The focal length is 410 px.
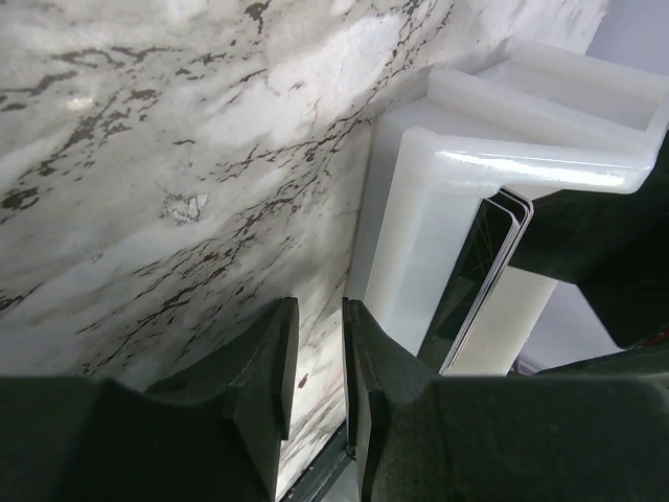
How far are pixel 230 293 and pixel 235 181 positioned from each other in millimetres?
36

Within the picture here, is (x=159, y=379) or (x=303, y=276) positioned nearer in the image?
(x=159, y=379)

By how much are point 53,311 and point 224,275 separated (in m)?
0.044

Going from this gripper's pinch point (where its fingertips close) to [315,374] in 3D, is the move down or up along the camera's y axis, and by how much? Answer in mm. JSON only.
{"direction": "down", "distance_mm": 45}

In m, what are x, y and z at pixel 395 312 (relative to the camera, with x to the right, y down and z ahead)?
(0.020, 0.020, 0.146)

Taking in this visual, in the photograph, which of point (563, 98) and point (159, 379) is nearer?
point (159, 379)

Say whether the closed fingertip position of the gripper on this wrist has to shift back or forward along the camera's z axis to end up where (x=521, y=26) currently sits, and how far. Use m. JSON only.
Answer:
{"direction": "forward", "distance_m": 0.067}

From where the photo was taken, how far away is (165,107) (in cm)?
7.5

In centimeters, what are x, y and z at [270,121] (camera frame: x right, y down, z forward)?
(-1.6, -3.2, 9.9)

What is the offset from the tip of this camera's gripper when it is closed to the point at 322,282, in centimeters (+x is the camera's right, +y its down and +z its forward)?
(0.0, -0.8, 2.0)

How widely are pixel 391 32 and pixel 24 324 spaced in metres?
0.118

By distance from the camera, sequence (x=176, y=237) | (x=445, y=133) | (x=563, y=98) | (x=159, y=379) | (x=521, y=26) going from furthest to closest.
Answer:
(x=521, y=26) → (x=563, y=98) → (x=445, y=133) → (x=159, y=379) → (x=176, y=237)

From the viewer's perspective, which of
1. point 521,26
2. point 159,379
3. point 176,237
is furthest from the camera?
point 521,26

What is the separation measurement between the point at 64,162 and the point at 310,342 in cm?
14.1

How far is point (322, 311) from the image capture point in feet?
0.607

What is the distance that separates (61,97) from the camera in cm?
6.0

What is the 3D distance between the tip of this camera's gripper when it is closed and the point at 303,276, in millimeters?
13

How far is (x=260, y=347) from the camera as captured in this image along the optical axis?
95 mm

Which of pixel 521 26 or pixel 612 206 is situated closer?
pixel 612 206

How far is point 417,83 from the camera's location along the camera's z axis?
0.151 m

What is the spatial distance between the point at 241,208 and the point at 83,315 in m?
0.043

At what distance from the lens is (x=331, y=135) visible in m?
0.123

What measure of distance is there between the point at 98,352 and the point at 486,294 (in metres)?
0.123

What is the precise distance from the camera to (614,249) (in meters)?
0.179

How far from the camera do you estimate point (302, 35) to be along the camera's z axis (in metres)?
0.093

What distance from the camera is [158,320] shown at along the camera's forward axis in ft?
0.332

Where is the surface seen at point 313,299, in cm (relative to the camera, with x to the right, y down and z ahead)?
(-1.0, 1.8, 17.1)
